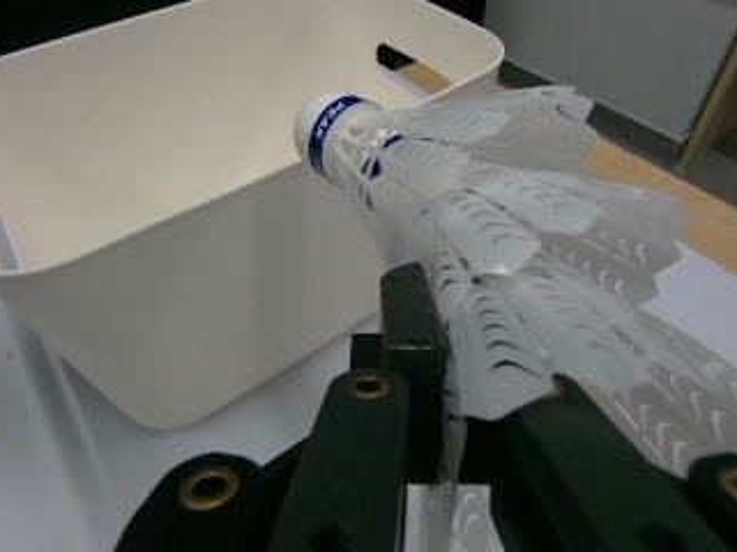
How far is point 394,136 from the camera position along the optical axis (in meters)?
0.117

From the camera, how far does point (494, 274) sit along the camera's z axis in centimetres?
8.8

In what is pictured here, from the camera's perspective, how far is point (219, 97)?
352mm

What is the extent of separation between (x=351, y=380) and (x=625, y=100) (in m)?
1.552

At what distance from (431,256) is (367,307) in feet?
0.701

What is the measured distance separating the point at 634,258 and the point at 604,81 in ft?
4.889

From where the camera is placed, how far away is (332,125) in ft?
0.426

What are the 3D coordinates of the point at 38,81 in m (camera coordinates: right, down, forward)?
(-0.183, -0.108, 0.281)

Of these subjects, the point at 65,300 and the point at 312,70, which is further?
the point at 312,70

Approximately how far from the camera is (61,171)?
1.028ft

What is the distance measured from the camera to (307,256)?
9.44 inches

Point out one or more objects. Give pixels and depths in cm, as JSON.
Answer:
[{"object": "feather skirt", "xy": [519, 277], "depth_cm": 8.8}]

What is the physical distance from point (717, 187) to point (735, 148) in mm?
211

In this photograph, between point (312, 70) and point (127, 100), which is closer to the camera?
point (127, 100)

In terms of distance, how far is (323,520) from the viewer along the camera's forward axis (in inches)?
1.92

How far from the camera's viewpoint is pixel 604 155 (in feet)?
1.493

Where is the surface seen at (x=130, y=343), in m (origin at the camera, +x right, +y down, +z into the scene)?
(-0.099, 0.028, 0.211)

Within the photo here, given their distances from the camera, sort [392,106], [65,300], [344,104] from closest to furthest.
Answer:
[344,104]
[65,300]
[392,106]
